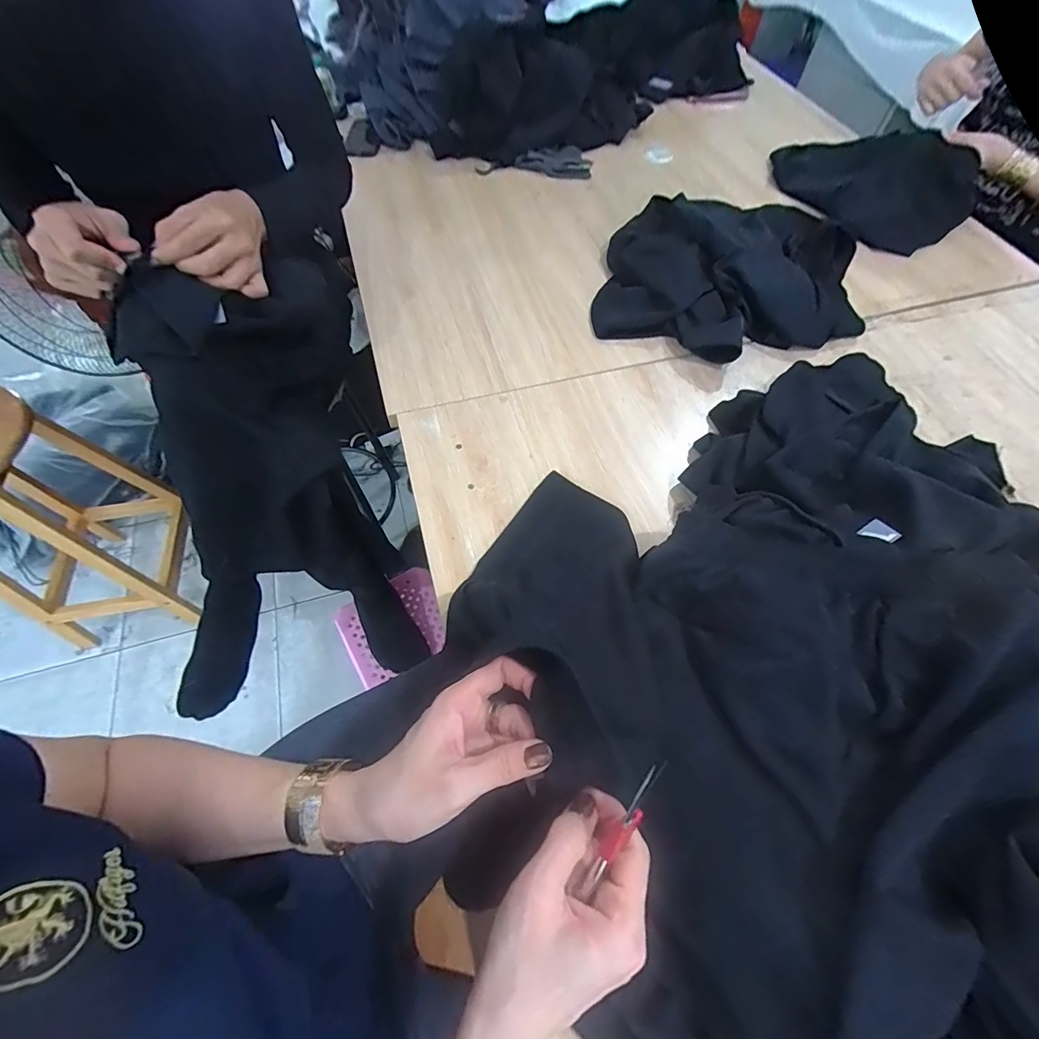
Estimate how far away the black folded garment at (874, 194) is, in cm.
89.0
